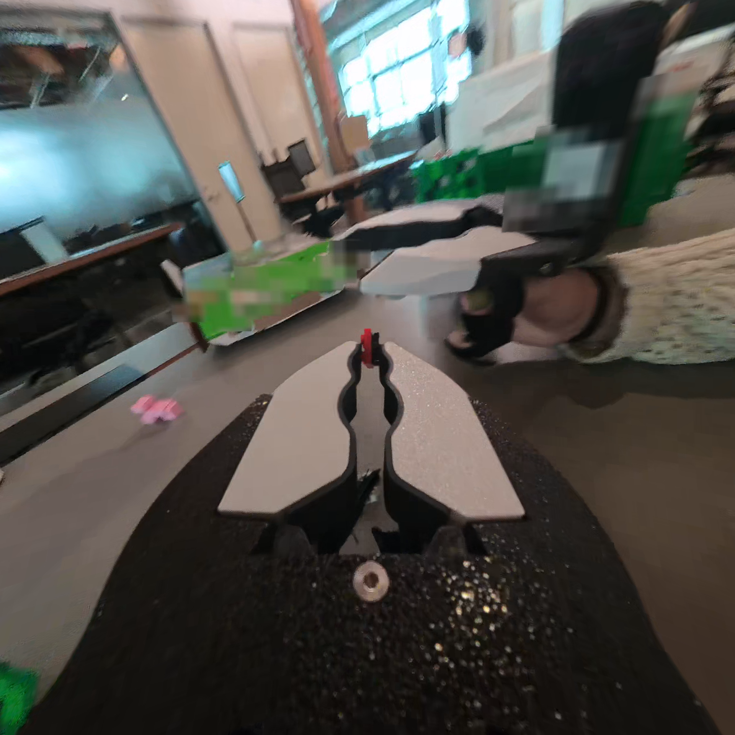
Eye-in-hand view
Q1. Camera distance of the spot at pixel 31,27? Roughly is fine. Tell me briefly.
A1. The range from the camera to the spot at pixel 31,27 is 2.49 m.

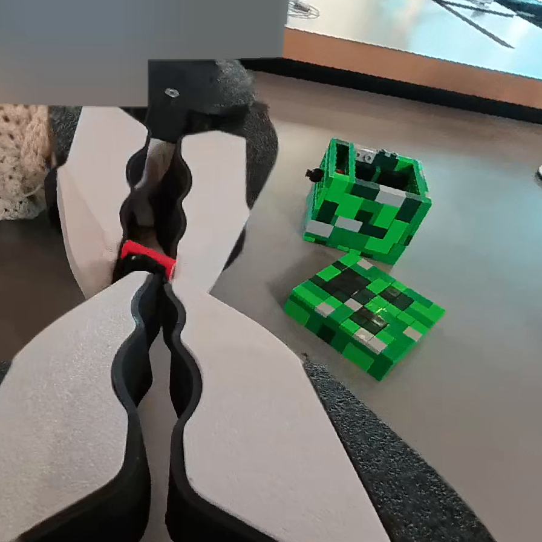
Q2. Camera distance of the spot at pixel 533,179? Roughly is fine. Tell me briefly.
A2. The range from the camera to the spot at pixel 533,179 is 0.56 m.

